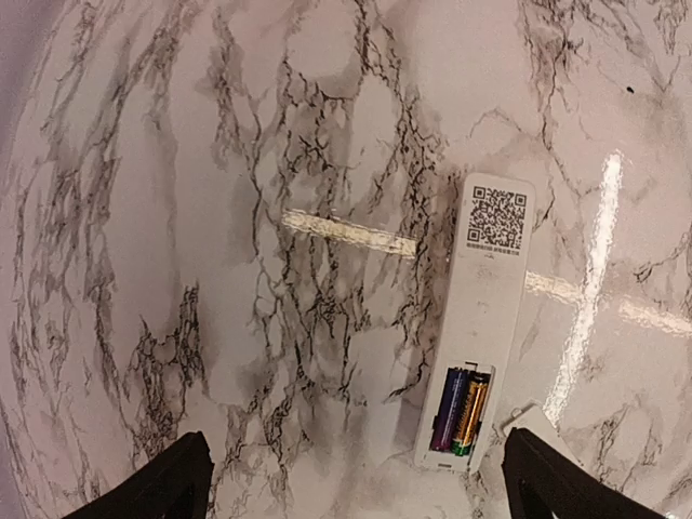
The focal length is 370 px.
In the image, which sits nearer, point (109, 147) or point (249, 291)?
point (249, 291)

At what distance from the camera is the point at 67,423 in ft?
0.842

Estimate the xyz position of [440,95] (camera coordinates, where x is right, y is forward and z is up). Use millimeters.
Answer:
(48, 180, 93)

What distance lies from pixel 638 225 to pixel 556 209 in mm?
53

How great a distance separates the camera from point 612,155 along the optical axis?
0.160m

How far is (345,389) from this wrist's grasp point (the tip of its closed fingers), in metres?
0.103

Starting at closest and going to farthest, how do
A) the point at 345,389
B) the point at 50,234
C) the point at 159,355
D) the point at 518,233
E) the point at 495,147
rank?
1. the point at 518,233
2. the point at 495,147
3. the point at 345,389
4. the point at 159,355
5. the point at 50,234

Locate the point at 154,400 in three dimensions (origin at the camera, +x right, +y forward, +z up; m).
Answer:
(-0.144, 0.227, -0.097)

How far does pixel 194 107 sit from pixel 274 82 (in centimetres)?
6.0

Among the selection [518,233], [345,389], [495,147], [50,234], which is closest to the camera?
[518,233]

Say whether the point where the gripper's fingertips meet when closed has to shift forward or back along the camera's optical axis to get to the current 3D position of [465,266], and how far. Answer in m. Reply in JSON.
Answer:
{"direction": "forward", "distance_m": 0.067}

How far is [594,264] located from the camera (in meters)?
0.165

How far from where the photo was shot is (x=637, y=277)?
0.521ft

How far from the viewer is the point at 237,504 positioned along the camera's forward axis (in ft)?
0.706

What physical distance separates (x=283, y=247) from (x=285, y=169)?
44 mm

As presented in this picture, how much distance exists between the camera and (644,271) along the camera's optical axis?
6.20 inches

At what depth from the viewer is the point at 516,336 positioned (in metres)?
0.175

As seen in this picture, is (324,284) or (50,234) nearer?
(324,284)

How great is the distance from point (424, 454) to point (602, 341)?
114 mm

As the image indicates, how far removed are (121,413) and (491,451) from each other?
27.0 centimetres

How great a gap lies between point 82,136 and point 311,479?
32.1 centimetres

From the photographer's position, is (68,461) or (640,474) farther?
(68,461)

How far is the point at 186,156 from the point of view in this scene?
214 millimetres

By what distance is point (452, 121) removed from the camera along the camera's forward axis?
17.9 cm

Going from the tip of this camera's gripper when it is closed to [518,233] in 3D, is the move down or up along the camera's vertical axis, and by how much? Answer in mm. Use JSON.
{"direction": "up", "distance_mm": 69}

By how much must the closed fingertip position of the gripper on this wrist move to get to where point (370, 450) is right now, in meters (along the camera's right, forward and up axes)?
(0.009, 0.100, -0.053)

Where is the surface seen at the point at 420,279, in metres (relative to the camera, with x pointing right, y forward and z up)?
(0.034, 0.185, -0.006)
